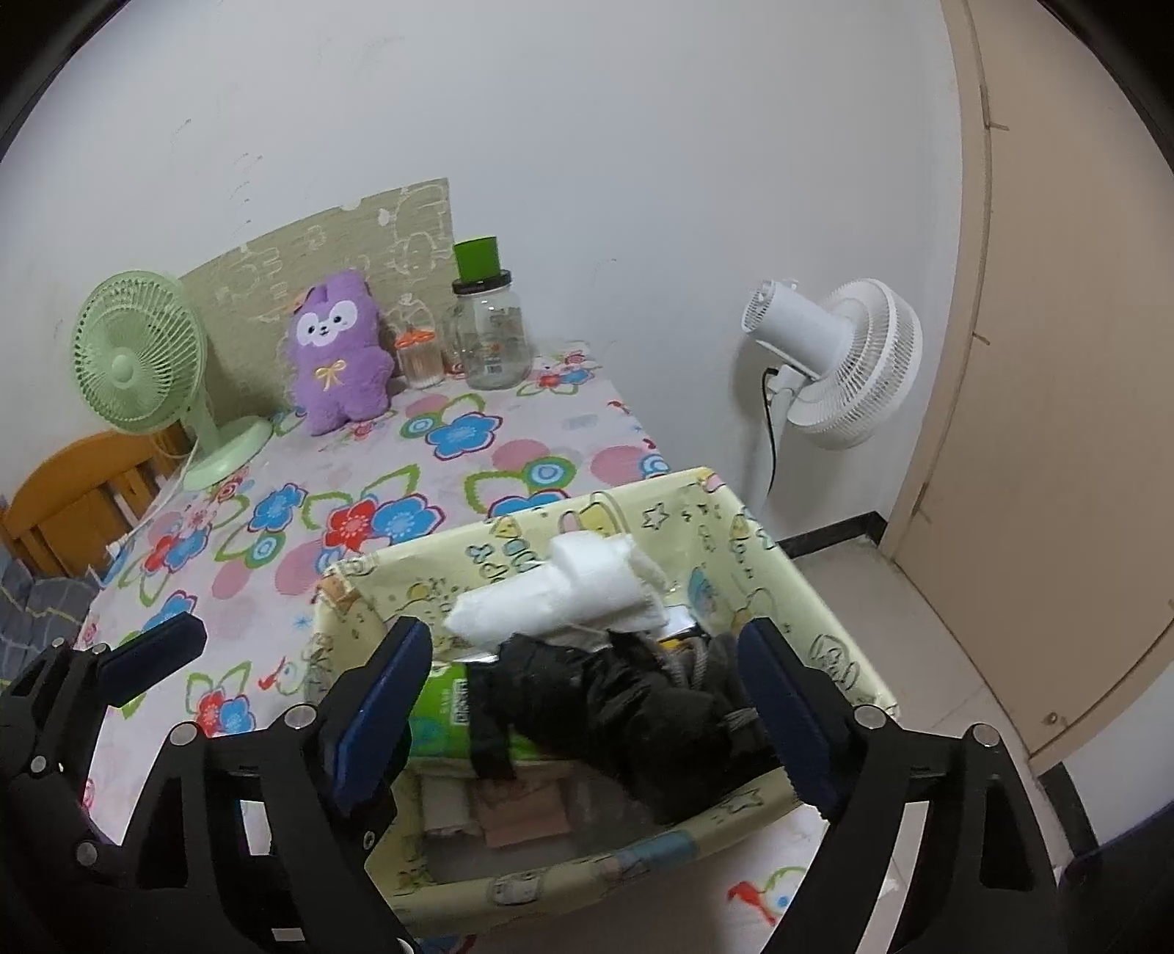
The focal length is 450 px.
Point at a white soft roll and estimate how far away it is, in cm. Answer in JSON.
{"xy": [596, 581], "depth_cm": 16.6}
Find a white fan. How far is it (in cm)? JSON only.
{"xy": [850, 352], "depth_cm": 54.5}
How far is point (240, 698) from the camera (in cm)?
22.8
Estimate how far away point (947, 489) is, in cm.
88.0
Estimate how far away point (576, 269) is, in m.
0.61
